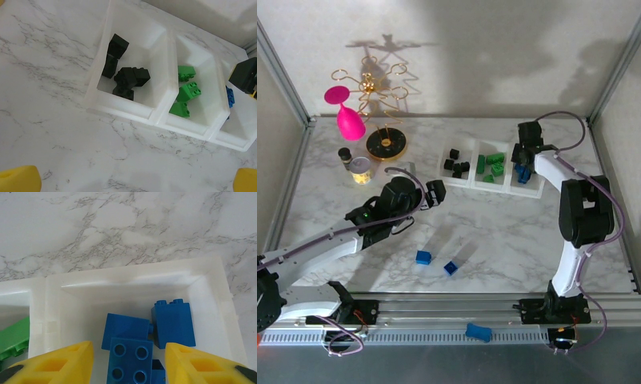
Taken left-right from the claw, the tray at pixel (125, 105) is located 2 centimetres left.
The forward distance from the fingertips along the approach axis to the tray at pixel (125, 105) is 19 centimetres.
